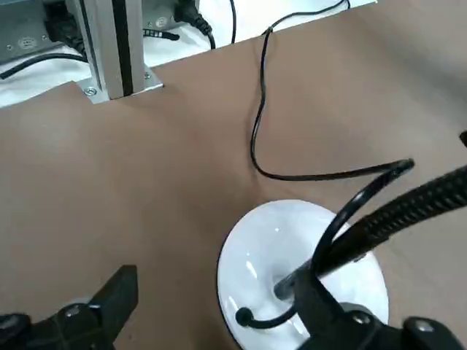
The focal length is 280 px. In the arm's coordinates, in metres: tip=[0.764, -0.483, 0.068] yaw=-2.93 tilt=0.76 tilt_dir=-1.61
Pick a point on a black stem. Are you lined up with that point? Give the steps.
Black stem: at (343, 241)
Spot straight below the gripper: (205, 295)
Error right in the image ≈ 0.044 m
Error up in the image ≈ 0.000 m
Image right, in the arm's axes = (cos(yaw), sin(yaw)) = (cos(-2.93), sin(-2.93)) = (-0.978, -0.210)
Image up, in the arm's axes = (-sin(yaw), cos(yaw)) = (0.210, -0.978)
Move = error right * image right + error up * image up = 0.044 * (-0.978, -0.210) + 0.000 * (0.210, -0.978) = (-0.043, -0.009) m
New position = tip + move = (0.764, -0.483) + (-0.043, -0.009) = (0.721, -0.492) m
Length of the move = sqrt((-0.043)^2 + (-0.009)^2) = 0.044 m
Lined up (within 0.02 m)? 0.044 >= 0.02, so no
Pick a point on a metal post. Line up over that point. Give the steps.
Metal post: at (117, 51)
Spot straight below the gripper: (205, 295)
Error right in the image ≈ -0.096 m
Error up in the image ≈ 0.182 m
Image right, in the arm's axes = (cos(yaw), sin(yaw)) = (cos(-2.93), sin(-2.93)) = (-0.978, -0.210)
Image up, in the arm's axes = (-sin(yaw), cos(yaw)) = (0.210, -0.978)
Move = error right * image right + error up * image up = -0.096 * (-0.978, -0.210) + 0.182 * (0.210, -0.978) = (0.132, -0.158) m
New position = tip + move = (0.764, -0.483) + (0.132, -0.158) = (0.896, -0.641) m
Length of the move = sqrt(0.132^2 + (-0.158)^2) = 0.206 m
Lined up before the move (within 0.02 m)? 0.206 >= 0.02, so no
